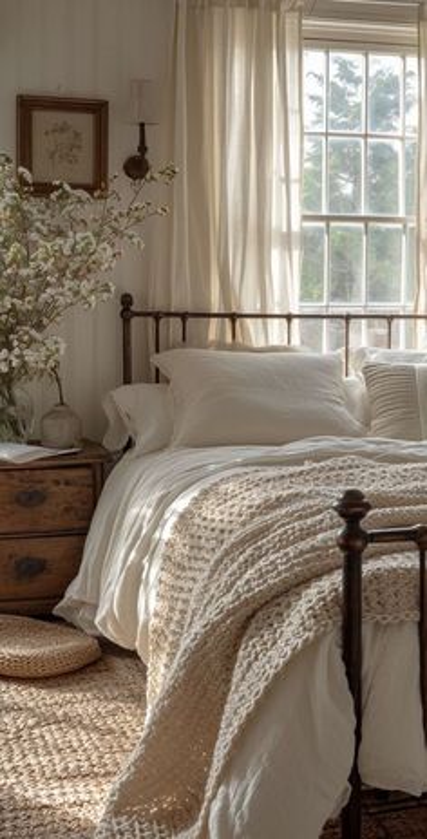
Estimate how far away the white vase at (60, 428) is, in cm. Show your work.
Opposite edges: (60, 403), (60, 447)
True size ≈ 14.8 cm
Size in pixels = 447 - 403 = 44 px
Focal length ≈ 1130 px
Depth = focal length * true size / size in pixels = 1130 * 14.8 / 44 = 380.1 cm
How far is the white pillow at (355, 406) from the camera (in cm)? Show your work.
Opposite edges: (356, 377), (365, 428)
True size ≈ 18.2 cm
Size in pixels = sqrt((365 - 356)^2 + (428 - 377)^2) = 52 px
Depth = focal length * true size / size in pixels = 1130 * 18.2 / 52 = 395.5 cm
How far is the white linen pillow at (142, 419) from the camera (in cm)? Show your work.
Opposite edges: (138, 383), (138, 455)
True size ≈ 24.2 cm
Size in pixels = 455 - 383 = 72 px
Depth = focal length * true size / size in pixels = 1130 * 24.2 / 72 = 379.8 cm
